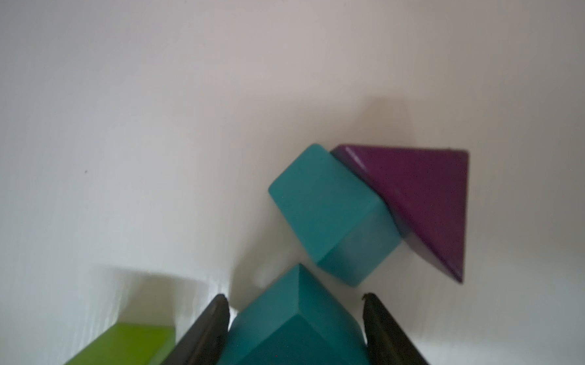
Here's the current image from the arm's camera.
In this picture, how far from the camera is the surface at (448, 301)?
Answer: 10.1cm
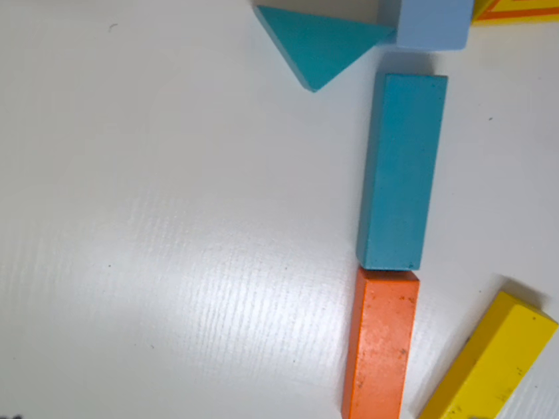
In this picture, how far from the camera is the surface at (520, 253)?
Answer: 25.4cm
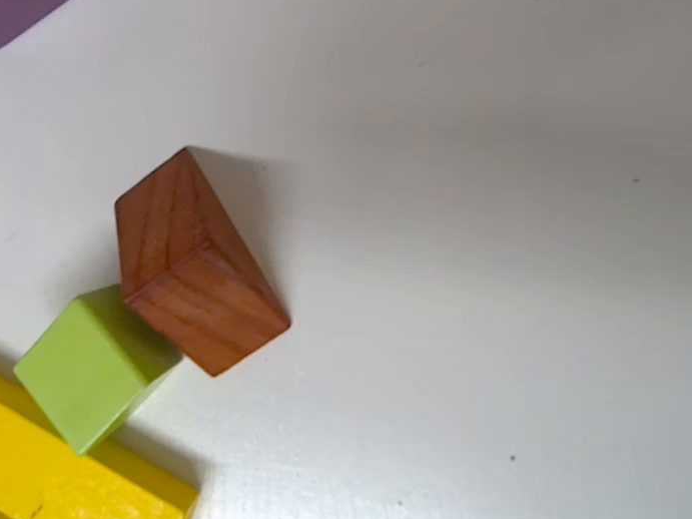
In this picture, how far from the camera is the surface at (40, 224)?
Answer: 19.9cm
